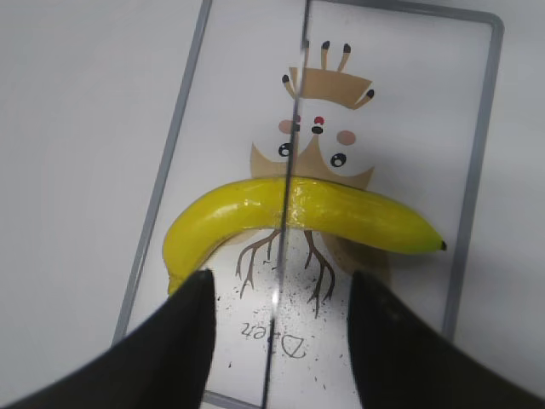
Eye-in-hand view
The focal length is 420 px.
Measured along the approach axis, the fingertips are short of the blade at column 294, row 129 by 20 centimeters.
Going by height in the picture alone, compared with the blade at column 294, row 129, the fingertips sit lower.
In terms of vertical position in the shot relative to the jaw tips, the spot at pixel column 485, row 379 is further down.
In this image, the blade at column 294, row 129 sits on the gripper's right.
